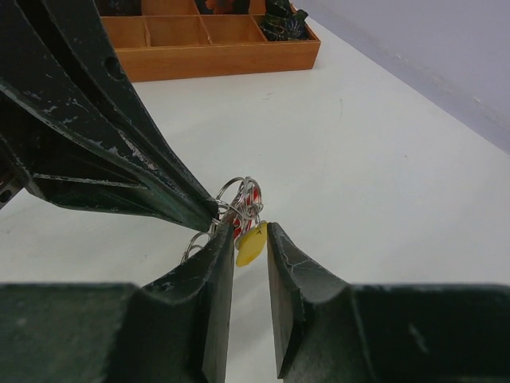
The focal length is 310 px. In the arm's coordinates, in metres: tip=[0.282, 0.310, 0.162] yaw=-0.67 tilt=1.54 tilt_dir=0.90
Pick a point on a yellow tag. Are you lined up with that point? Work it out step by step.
Yellow tag: at (252, 242)
Going straight down, the gripper lands at: (244, 251)
Gap right in the image ≈ 0.004 m
Gap up in the image ≈ 0.006 m
Image right, in the arm's axes = (cos(yaw), sin(yaw)) = (cos(-0.67), sin(-0.67)) = (0.784, -0.621)
Image up, in the arm's axes = (-sin(yaw), cos(yaw)) = (0.621, 0.784)
Move = gap right × image right + gap up × image up = 0.004 × (0.784, -0.621) + 0.006 × (0.621, 0.784) = (0.007, 0.002) m
Target = tip + move = (0.282, 0.310) + (0.007, 0.002) = (0.289, 0.312) m
Distance to move = √(0.007² + 0.002²) = 0.007 m
Lined up (within 0.02 m)? 0.007 < 0.02, so yes
